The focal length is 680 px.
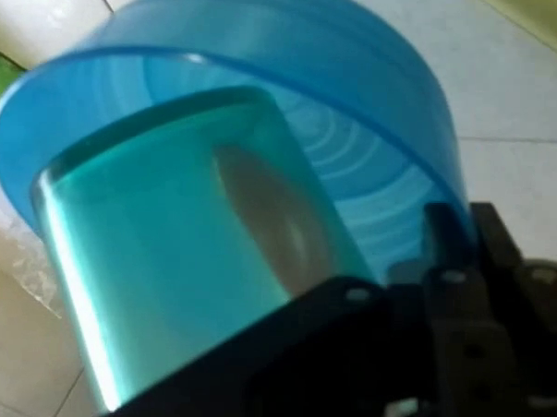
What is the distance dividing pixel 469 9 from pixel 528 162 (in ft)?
0.237

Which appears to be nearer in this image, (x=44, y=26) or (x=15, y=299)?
(x=44, y=26)

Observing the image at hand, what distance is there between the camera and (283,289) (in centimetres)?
14.8

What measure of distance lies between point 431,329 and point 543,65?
14.7 centimetres

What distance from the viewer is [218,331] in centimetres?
14.3

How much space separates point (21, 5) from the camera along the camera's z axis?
305mm

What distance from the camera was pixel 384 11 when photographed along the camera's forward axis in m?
0.226

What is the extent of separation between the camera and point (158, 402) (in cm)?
9.6

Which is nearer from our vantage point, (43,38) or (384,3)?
(384,3)

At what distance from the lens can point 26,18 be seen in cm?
31.1

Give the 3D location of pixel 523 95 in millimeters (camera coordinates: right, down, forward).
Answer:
(86, -40, 230)

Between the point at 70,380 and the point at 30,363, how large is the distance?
0.035 metres

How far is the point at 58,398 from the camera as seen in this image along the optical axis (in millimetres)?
588

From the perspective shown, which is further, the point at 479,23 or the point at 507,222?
the point at 507,222

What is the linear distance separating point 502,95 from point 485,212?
0.304 ft

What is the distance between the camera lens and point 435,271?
128 millimetres

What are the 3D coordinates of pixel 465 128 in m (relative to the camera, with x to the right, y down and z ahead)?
(0.072, -0.031, 0.255)
